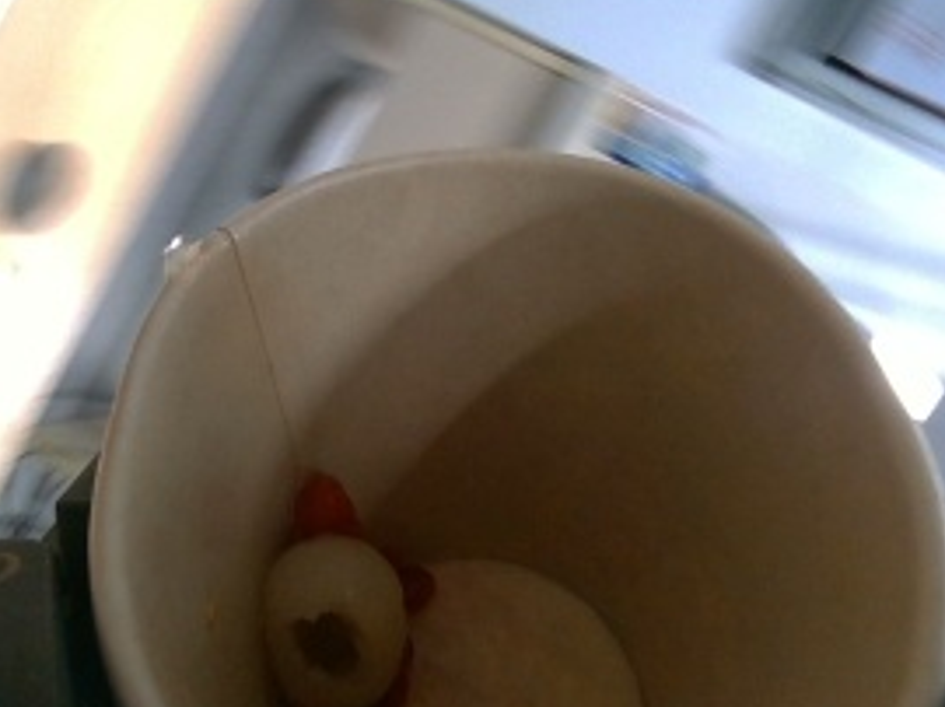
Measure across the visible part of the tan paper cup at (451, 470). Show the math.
True size ≈ 7.5 cm
Edge pixels: (99, 470), (932, 470)
Size in pixels = 932 - 99 = 833 px
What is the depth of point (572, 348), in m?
0.114
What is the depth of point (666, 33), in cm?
135.8
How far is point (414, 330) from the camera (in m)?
0.114
